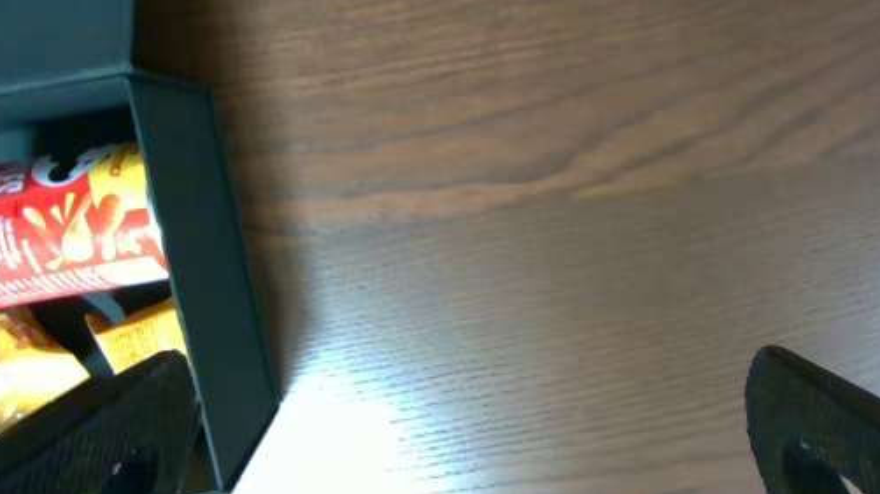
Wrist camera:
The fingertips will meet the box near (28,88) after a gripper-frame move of 162 mm to the left, 17 mm up and 133 mm forward.
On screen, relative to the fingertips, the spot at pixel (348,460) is lower.
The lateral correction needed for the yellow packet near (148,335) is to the left.
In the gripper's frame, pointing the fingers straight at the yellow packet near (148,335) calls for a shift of 139 mm to the left and 93 mm down.
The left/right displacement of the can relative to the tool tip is 161 mm to the left.
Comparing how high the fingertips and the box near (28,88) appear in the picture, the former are lower.
